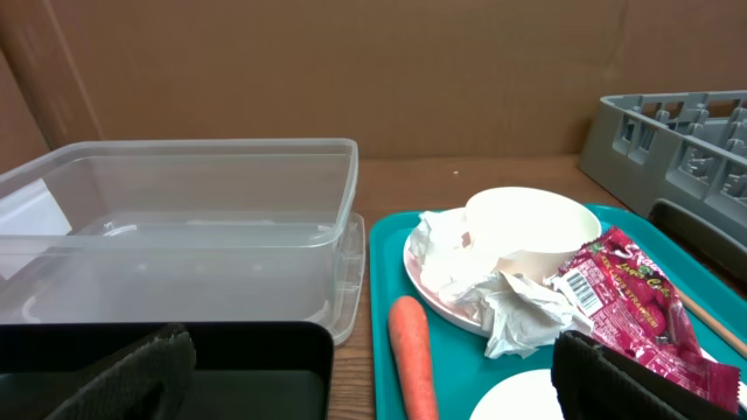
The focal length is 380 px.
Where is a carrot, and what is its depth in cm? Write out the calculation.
Location: (409, 322)
Edges: (395, 361), (430, 356)
Apparent size = √((430 - 395)² + (361 - 356)²) = 35 px
Physical size ≈ 2.4 cm
Distance = focal length · physical size / apparent size = 380 · 2.4 / 35 = 26.1 cm
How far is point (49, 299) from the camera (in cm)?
31.9
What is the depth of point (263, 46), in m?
0.532
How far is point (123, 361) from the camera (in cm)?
7.1
